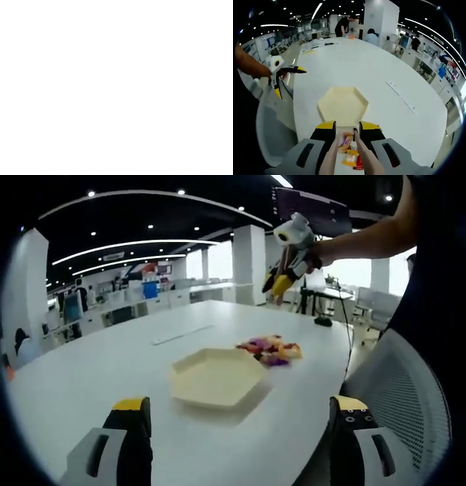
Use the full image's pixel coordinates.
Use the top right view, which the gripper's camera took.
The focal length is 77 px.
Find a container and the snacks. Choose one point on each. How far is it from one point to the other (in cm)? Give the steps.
Container: pixel (342, 105), depth ~ 34.5 cm
Snacks: pixel (348, 151), depth ~ 20.1 cm
Offset across the image ~ 14.0 cm
Depth offset = 34.5 - 20.1 = 14.4 cm
Total distance = sqrt(offset across the image**2 + depth offset**2) = sqrt(14.0**2 + 14.4**2) = 20.1 cm
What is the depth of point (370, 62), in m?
0.658
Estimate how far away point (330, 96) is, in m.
0.368
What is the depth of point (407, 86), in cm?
45.7
